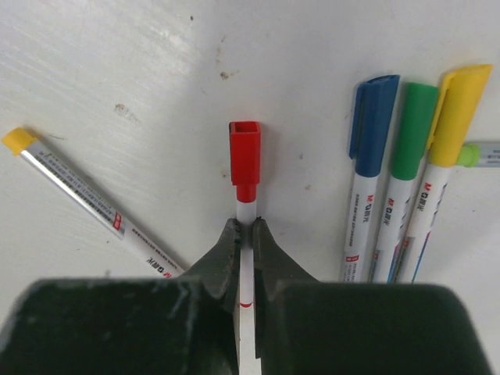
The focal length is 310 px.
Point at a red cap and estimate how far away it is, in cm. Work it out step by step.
Position in the image: (244, 132)
Endpoints: (244, 121), (244, 201)
Size in pixels = 201 - 121 = 80 px
Real size ≈ 3.4 cm
Distance from the camera = focal length × real size / size in pixels = 310 × 3.4 / 80 = 13.2 cm
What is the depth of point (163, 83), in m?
0.116
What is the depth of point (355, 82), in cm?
12.1
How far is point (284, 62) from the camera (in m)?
0.115
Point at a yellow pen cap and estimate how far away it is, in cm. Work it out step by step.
Position in the image: (464, 83)
Endpoints: (436, 104), (472, 118)
Size in pixels = √((472 - 436)² + (118 - 104)²) = 39 px
Real size ≈ 1.5 cm
Distance from the camera = focal length × real size / size in pixels = 310 × 1.5 / 39 = 11.9 cm
